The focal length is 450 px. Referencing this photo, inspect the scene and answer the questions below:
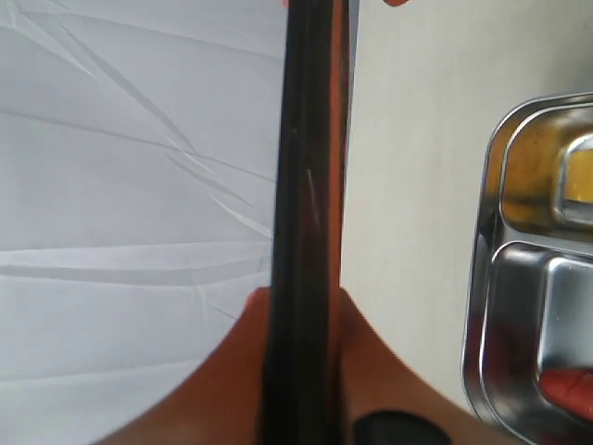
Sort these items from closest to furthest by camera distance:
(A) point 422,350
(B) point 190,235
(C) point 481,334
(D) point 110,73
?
(C) point 481,334 < (A) point 422,350 < (D) point 110,73 < (B) point 190,235

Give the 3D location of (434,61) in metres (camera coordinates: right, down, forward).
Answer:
(0.144, -0.145, 0.475)

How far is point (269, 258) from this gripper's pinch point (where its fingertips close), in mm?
508

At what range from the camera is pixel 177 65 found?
55.3cm

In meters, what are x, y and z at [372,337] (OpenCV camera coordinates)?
(0.015, 0.027, 0.091)

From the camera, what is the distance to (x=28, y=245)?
48.8 centimetres

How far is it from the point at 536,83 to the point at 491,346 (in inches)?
8.07

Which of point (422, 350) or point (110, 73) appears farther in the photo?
point (110, 73)

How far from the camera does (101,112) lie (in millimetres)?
515

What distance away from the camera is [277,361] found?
78 mm

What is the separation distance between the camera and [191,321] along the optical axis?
575mm

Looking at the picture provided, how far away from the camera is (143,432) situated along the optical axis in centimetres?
6.0

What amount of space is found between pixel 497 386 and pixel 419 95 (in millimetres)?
295

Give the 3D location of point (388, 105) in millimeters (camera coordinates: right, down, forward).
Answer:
(110, -114, 540)

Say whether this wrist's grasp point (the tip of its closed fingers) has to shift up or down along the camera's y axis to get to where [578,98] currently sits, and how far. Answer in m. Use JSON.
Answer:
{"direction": "up", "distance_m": 0.093}

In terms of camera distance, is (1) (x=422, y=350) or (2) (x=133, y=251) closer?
(1) (x=422, y=350)

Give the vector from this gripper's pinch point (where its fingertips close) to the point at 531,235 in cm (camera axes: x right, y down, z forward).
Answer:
(15.2, -1.0, 17.9)

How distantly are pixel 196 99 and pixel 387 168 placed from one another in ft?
0.812

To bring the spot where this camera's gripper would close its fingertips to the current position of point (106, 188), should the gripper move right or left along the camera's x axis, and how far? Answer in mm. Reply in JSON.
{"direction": "left", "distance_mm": 216}

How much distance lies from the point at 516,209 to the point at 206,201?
369 mm

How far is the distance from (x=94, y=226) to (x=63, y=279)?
2.55 inches

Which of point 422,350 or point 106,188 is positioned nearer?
point 422,350

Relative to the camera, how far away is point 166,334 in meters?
0.562

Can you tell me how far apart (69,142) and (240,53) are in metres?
0.235

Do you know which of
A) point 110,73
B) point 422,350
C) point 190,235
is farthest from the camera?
point 190,235

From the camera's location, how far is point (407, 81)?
51.2 cm

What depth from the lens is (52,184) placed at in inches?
19.52
